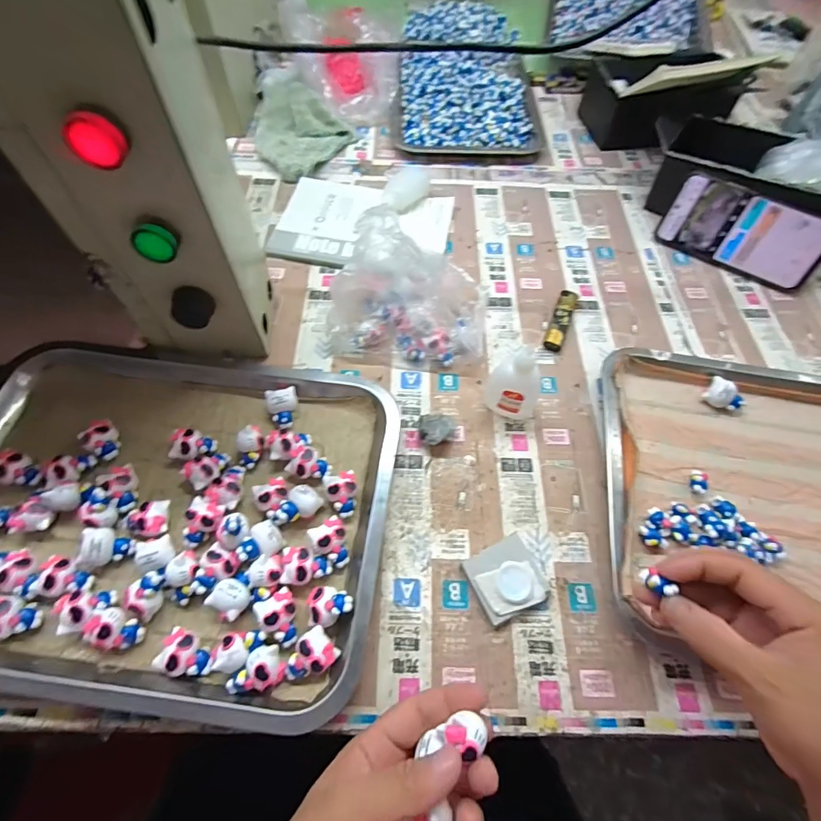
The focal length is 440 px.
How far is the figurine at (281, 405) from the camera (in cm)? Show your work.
Endpoints: (282, 388), (282, 430)
True size ≈ 3.7 cm
Size in the image = 430 - 388 = 42 px
Depth = focal length · true size / size in the image = 440 · 3.7 / 42 = 38.8 cm
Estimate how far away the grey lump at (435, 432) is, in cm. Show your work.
Endpoints: (418, 428), (457, 428)
True size ≈ 3.4 cm
Size in the image = 457 - 418 = 39 px
Depth = focal length · true size / size in the image = 440 · 3.4 / 39 = 38.4 cm
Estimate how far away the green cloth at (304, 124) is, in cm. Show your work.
Endpoints: (264, 71), (343, 150)
True size ≈ 15.4 cm
Size in the image = √((343 - 264)² + (150 - 71)²) = 112 px
Depth = focal length · true size / size in the image = 440 · 15.4 / 112 = 60.5 cm
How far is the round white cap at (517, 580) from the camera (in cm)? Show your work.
Endpoints: (514, 561), (514, 605)
True size ≈ 3.2 cm
Size in the image = 605 - 561 = 44 px
Depth = focal length · true size / size in the image = 440 · 3.2 / 44 = 32.0 cm
